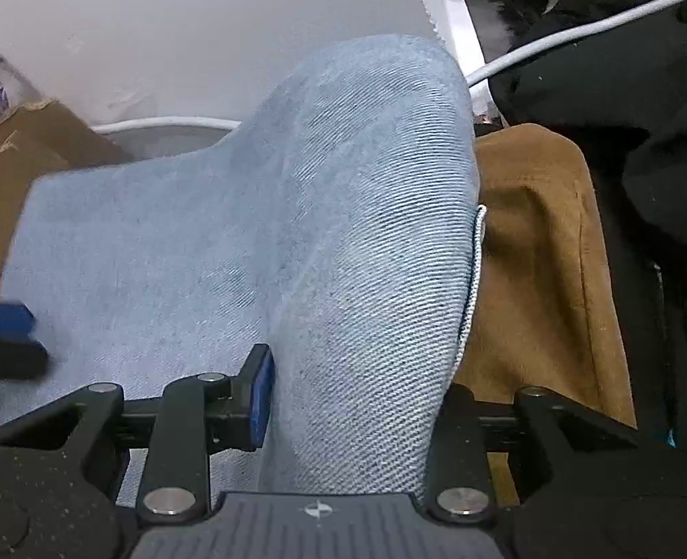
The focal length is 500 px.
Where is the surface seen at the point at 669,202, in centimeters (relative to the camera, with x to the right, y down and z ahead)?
(15.5, -3.4, 20.1)

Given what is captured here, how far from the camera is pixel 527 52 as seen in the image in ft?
0.817

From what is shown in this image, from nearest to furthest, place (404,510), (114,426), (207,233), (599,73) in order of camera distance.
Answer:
(404,510)
(114,426)
(207,233)
(599,73)

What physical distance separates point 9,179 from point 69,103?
0.233ft

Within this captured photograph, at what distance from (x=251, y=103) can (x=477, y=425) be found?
23.0 cm

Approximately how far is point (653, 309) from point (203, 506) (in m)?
0.231

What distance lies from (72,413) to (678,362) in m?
0.240

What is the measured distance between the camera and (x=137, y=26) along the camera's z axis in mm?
222

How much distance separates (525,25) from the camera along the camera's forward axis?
39.4 cm

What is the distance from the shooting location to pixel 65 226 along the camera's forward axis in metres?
0.198

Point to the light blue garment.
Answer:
(259, 226)

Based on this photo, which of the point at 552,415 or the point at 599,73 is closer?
the point at 552,415

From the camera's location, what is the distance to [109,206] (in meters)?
0.195

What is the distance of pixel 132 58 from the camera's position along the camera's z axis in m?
0.242

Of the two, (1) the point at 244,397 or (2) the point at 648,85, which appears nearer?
(1) the point at 244,397

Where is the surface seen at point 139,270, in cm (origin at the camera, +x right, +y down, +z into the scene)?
(-7.7, -0.3, 17.9)

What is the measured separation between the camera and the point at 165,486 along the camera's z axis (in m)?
0.066

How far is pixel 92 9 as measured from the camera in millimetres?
211
